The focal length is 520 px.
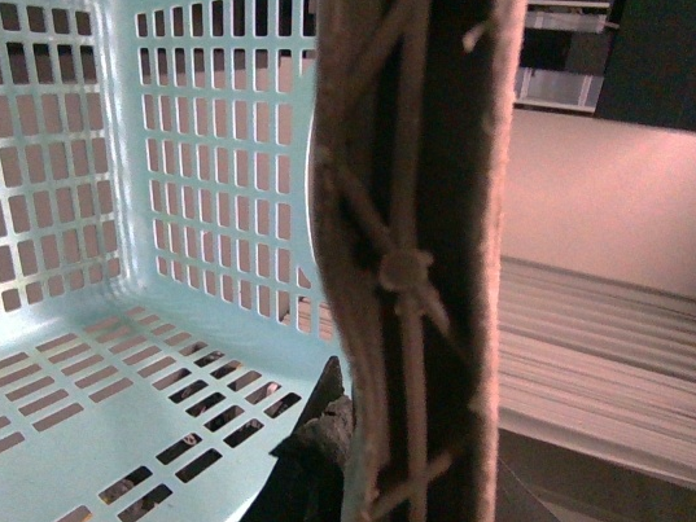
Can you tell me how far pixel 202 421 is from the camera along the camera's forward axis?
276 millimetres

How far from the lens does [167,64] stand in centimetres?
31.5

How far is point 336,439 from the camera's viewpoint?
3.19 inches

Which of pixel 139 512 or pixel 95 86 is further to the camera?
pixel 95 86

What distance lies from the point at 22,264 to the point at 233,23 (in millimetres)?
198

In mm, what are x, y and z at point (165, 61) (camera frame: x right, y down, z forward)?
(-114, -124, 316)

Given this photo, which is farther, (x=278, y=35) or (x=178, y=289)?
(x=178, y=289)

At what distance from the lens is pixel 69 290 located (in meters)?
0.344

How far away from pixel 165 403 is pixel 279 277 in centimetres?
9.8

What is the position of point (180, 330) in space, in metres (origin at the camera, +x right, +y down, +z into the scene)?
(-0.111, 0.047, 0.338)

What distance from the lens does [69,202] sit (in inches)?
12.95

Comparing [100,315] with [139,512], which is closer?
[139,512]

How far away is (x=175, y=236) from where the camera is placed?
1.176ft

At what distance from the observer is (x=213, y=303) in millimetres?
354

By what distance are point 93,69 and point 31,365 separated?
0.614 feet

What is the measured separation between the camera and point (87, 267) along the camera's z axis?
0.353 metres

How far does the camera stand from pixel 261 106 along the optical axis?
0.292m

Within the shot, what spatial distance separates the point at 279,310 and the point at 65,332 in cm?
14.1

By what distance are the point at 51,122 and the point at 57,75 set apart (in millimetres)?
28

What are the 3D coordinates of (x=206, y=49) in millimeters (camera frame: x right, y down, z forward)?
(-80, -120, 290)

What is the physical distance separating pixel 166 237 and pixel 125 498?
0.183m
